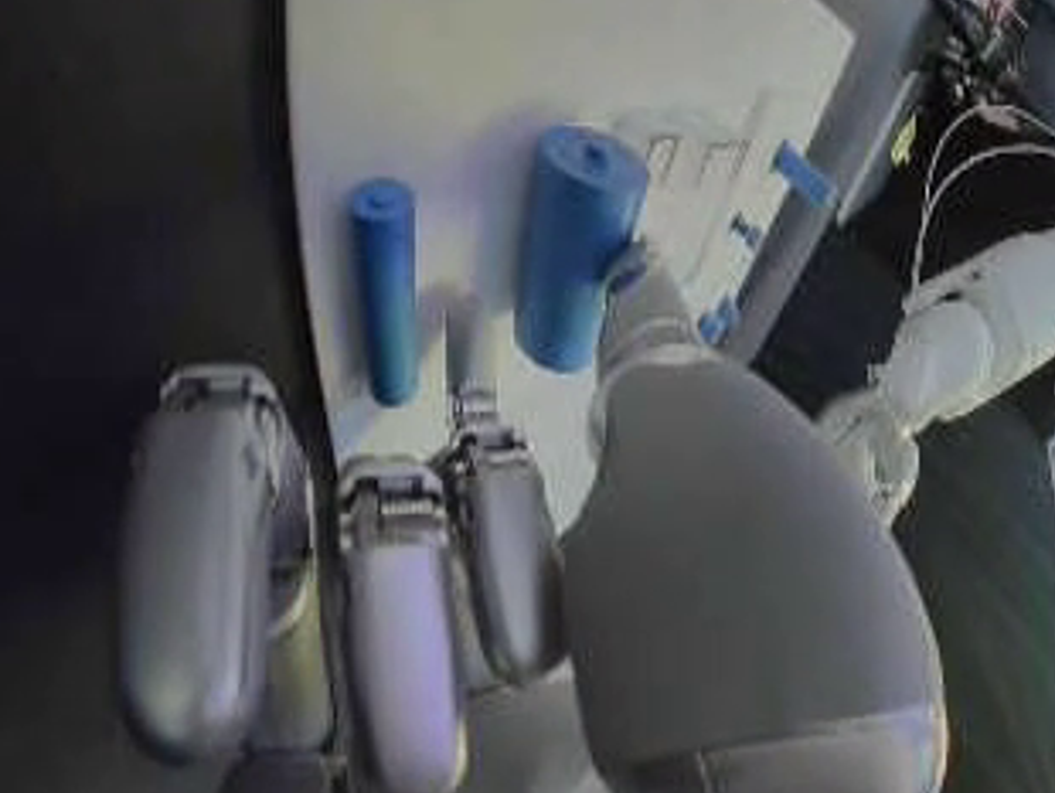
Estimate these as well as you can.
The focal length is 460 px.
1. how long is the thin blue cylinder
Answer in cm. Number only.
4.7
2. What distance is the thin blue cylinder from the camera at in cm? Number only.
9.4
